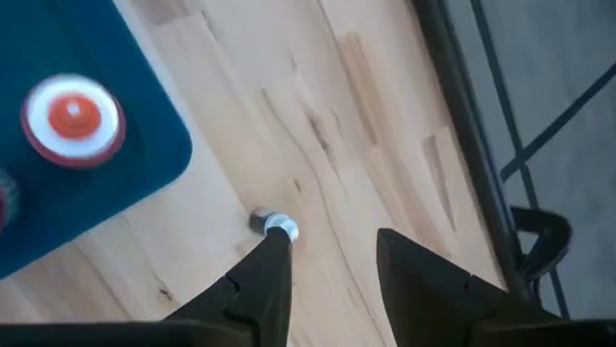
Compute the depth of the spot at [522, 168] in camera coordinates. (in m) -> ~1.98 m
I wonder if the spot at [570, 149] is further away from the camera than the spot at [206, 252]. -> Yes
What's the distance to the spot at [577, 174] from the camera position, in m? -> ~2.31 m
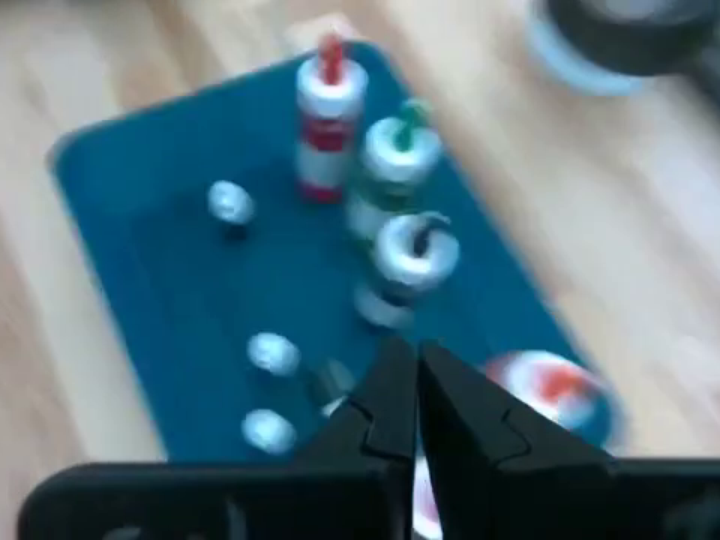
Compute the depth of the spot at [590, 318] in camera coordinates. (in m) -> ~0.30 m
I wonder if the spot at [378, 440] is further away from the camera than the spot at [495, 101]. -> No
What's the distance to the spot at [128, 125] from the camera position, in m? -> ~0.25 m
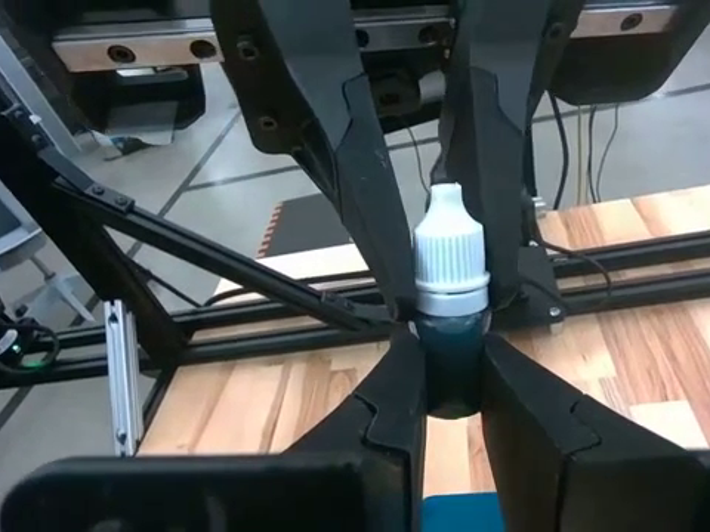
Compute the depth of the spot at [227, 178] in camera coordinates. (in m) -> ~3.20 m
I wonder if the spot at [154, 315] is further away from the camera than the spot at [536, 470]. -> Yes
What's the distance to the spot at [494, 192] from the camera position, in m? -> ~0.10 m
